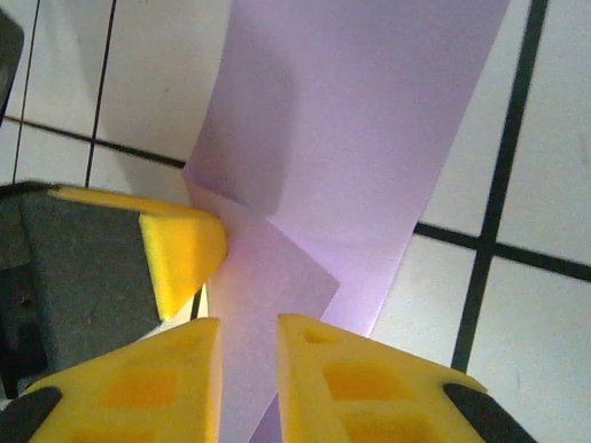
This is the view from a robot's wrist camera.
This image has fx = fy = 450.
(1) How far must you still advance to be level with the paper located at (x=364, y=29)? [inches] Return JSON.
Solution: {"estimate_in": 3.1}
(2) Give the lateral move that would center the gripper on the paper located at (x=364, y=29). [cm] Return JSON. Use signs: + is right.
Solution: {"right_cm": 3.8}
